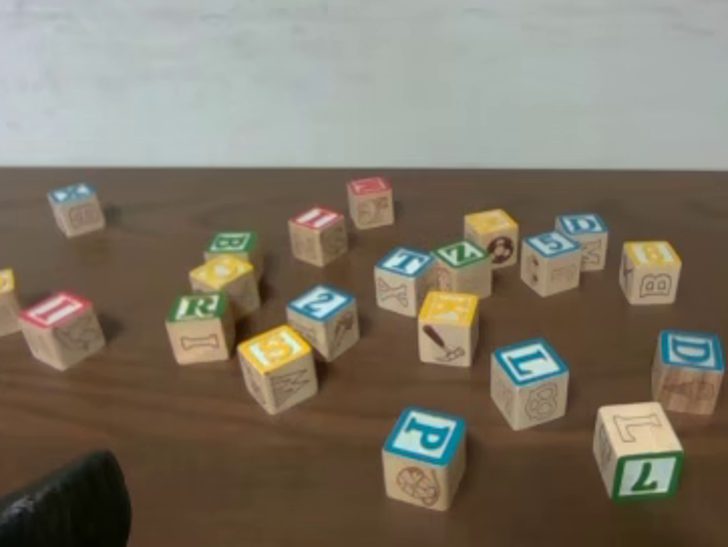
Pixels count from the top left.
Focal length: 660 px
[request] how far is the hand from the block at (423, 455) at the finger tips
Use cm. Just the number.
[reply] 19.1
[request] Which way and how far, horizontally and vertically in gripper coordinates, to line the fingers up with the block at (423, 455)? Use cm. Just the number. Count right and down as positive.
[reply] -1.3, 11.8
